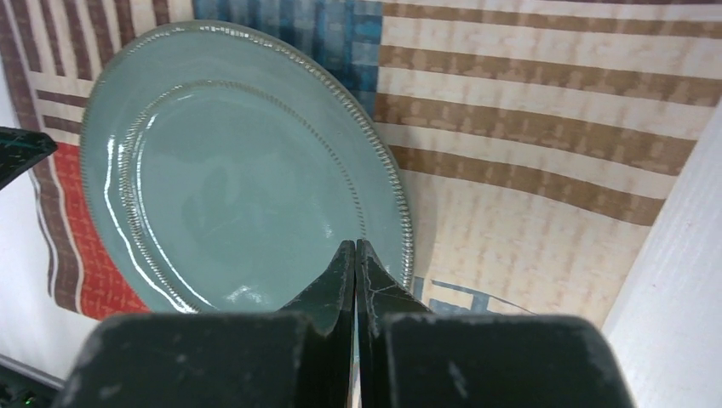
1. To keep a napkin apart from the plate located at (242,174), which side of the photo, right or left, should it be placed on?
right
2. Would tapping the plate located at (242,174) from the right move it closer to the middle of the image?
no
